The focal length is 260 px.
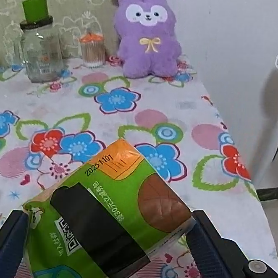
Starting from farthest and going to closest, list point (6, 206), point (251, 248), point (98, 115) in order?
1. point (98, 115)
2. point (6, 206)
3. point (251, 248)

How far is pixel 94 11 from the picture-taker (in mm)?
579

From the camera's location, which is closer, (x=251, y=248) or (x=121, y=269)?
(x=121, y=269)

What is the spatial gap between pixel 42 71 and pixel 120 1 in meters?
0.240

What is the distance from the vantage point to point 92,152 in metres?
0.358

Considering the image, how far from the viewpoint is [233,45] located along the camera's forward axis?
2.159 feet

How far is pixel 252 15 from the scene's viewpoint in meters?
0.603

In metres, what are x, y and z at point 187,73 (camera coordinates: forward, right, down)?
(0.561, 0.110, -0.146)

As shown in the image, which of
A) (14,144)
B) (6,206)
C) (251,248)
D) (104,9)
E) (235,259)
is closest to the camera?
(235,259)

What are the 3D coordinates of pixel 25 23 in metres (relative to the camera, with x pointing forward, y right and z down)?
(0.452, -0.224, -0.238)

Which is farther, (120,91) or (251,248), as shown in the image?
(120,91)

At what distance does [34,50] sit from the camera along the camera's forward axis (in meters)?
0.479

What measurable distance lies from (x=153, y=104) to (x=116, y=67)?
0.602 ft

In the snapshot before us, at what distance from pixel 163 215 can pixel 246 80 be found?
28.96 inches

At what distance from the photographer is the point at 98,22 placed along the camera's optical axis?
59.8 cm

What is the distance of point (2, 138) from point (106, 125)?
0.572 ft

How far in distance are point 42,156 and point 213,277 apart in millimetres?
314

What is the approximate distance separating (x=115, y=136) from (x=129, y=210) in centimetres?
28.6

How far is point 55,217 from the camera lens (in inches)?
4.20

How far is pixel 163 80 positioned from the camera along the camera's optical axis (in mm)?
532

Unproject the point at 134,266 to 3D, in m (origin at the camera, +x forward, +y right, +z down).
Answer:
(0.097, -0.001, 0.052)

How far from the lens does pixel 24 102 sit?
469mm

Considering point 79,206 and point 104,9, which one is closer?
point 79,206
